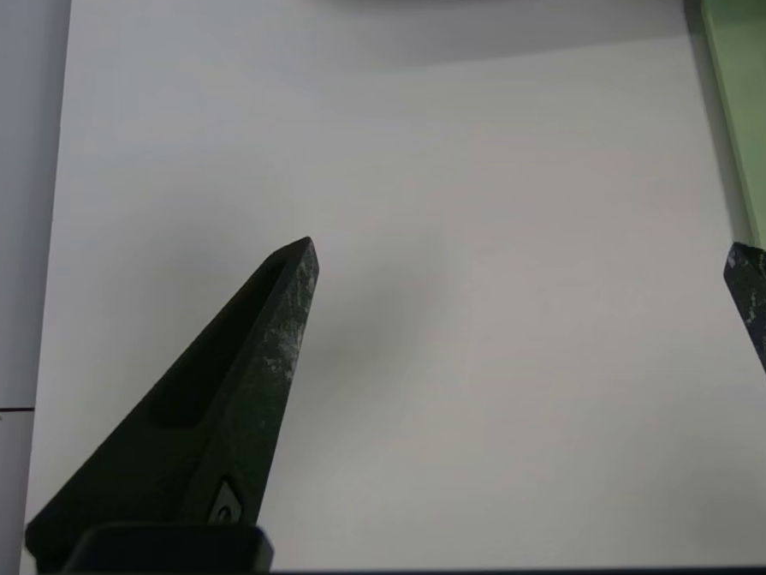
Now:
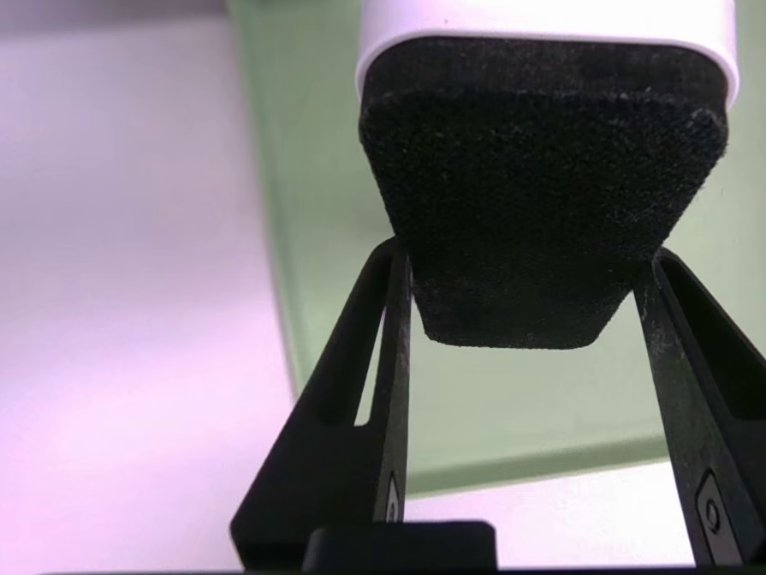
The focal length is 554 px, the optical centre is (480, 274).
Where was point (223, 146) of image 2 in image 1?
[683, 108]
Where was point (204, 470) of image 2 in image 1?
[667, 358]
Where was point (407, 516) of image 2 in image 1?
out of view
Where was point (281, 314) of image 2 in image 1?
[730, 228]
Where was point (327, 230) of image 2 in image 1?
[764, 165]
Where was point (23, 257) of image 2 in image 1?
[535, 183]
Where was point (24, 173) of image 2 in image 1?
[541, 127]
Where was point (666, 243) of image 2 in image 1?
out of view
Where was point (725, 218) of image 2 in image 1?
out of view
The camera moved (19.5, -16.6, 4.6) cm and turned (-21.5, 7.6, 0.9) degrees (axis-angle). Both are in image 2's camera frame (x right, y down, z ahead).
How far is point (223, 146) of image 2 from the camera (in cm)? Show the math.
In image 1: (683, 108)
Lens distortion: small
With the camera's turn undone = (683, 108) rotated by (21.5, -7.6, -0.9) degrees = (631, -151)
Shift in x = 631 - 223 = 408 px
Pixels from centre = 631 - 480 = 151 px
Depth = (focal length · move right - pixels from centre · move ahead) / shift = (554 · 19.5 - 151 · 4.6) / 408 = (10803 - 694.6) / 408 = 10108.4 / 408 = 24.8 cm
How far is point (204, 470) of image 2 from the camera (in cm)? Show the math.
In image 1: (667, 358)
Lens distortion: small
With the camera's turn undone = (667, 358) rotated by (21.5, -7.6, -0.9) degrees = (589, 145)
Shift in x = 589 - 204 = 385 px
Pixels from centre = 589 - 480 = 109 px
Depth = (focal length · move right - pixels from centre · move ahead) / shift = (554 · 19.5 - 109 · 4.6) / 385 = (10803 - 501.4) / 385 = 10301.6 / 385 = 26.8 cm
